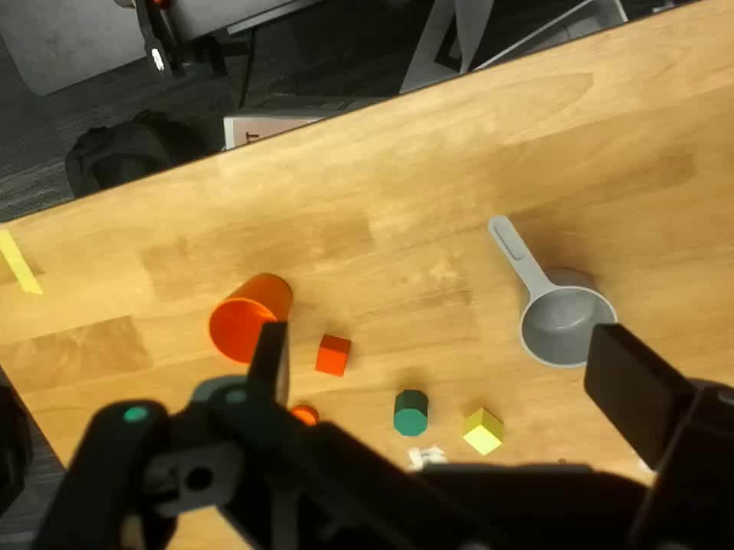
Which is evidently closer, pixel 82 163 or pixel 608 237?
pixel 608 237

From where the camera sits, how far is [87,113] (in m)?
1.356

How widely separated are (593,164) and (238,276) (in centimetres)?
37.9

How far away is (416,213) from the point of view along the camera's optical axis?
566 mm

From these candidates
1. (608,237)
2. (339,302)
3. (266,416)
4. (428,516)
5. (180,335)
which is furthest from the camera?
(180,335)

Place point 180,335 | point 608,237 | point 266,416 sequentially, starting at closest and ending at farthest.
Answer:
point 266,416 → point 608,237 → point 180,335

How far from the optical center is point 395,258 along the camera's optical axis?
589 mm

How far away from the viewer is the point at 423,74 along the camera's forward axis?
1191mm

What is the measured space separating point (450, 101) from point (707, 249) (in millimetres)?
277

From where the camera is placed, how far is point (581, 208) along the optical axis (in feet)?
1.783

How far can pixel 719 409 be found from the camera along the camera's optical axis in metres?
0.116

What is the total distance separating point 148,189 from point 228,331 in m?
0.178

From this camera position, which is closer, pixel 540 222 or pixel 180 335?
pixel 540 222

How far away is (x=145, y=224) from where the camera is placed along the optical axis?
0.613m

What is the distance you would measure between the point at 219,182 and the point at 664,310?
1.534ft

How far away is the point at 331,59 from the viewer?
4.038ft

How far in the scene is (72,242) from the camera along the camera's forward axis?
2.087 feet

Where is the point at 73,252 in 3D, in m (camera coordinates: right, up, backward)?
(-0.346, 0.027, -0.642)

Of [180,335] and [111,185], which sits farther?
[111,185]

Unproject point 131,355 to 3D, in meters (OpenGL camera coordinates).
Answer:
(-0.299, -0.102, -0.694)

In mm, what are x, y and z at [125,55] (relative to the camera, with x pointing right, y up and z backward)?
(-244, 222, -554)

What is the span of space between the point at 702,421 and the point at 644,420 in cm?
3.1

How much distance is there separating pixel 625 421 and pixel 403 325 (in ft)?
1.563
